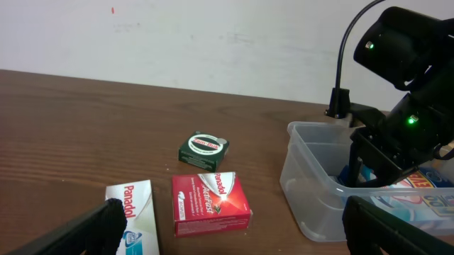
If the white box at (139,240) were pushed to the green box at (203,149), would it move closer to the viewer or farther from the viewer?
farther
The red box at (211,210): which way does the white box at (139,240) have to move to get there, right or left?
right
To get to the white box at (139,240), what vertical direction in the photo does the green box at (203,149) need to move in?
down
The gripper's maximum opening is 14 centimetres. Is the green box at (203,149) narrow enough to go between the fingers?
yes
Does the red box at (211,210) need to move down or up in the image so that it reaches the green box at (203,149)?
up
